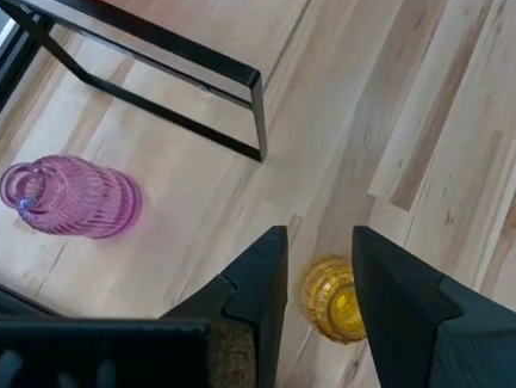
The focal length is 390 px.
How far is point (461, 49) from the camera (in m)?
0.401
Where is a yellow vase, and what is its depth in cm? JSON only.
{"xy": [328, 290], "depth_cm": 26.8}
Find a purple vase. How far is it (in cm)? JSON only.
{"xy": [76, 198], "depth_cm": 27.9}
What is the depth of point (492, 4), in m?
0.410
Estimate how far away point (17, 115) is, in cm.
38.0
